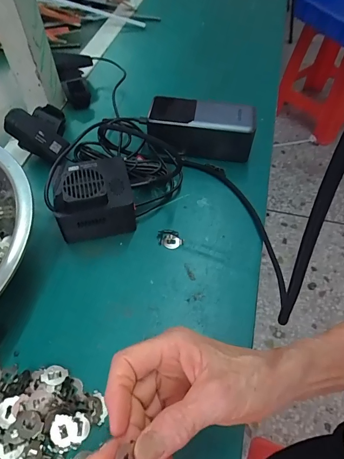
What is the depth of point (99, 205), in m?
0.32
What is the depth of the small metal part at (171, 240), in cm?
34.6
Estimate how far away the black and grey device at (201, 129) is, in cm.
41.5
